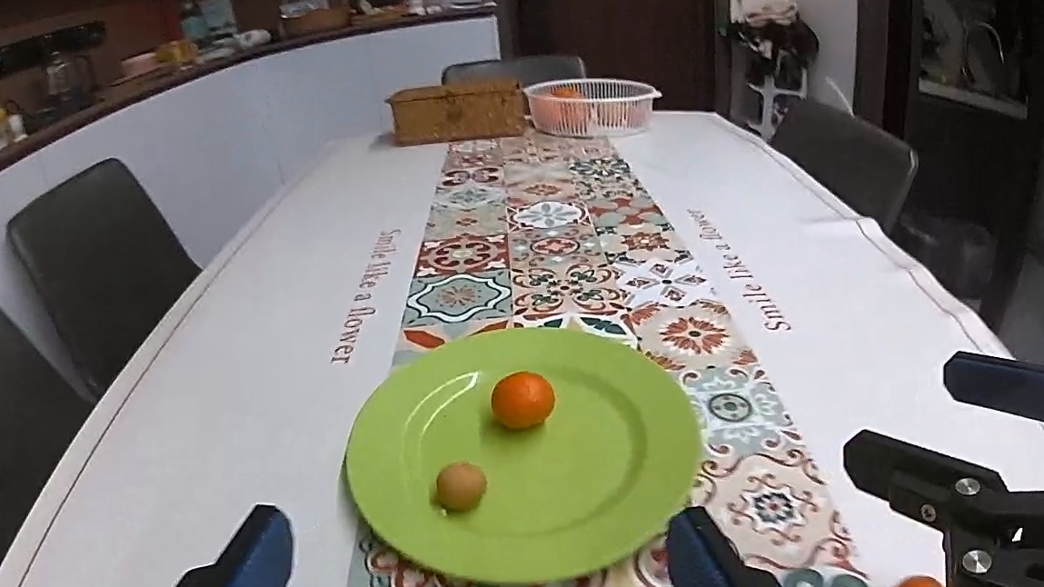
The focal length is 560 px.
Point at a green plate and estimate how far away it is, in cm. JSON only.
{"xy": [583, 486], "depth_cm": 31.7}
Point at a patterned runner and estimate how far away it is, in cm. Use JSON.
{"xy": [542, 228], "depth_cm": 63.1}
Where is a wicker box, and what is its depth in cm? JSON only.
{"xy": [462, 109], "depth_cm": 97.2}
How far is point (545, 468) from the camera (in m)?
0.334
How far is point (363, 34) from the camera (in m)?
1.690
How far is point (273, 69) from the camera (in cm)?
173.8
